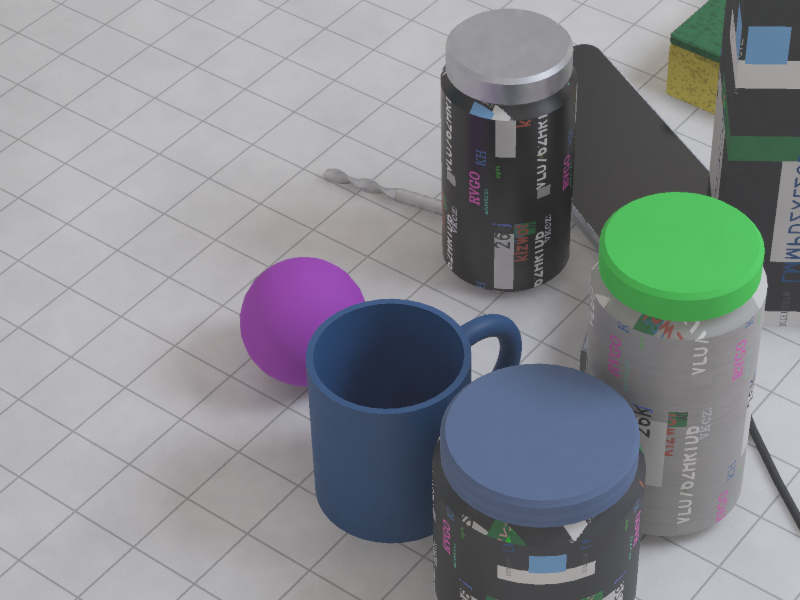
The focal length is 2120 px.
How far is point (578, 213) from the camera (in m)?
1.050
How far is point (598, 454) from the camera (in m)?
0.811
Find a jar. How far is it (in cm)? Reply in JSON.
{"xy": [681, 347], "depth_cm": 82.2}
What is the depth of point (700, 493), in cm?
88.1
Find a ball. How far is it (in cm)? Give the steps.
Pixel: (292, 313)
Edge pixels: (258, 366), (328, 262)
Size in the image = sqrt((328 - 258)^2 + (366 - 262)^2) = 125 px
Real size: about 5.6 cm
Distance = focal length * real size / size in the image = 2120 * 5.6 / 125 = 95.0 cm
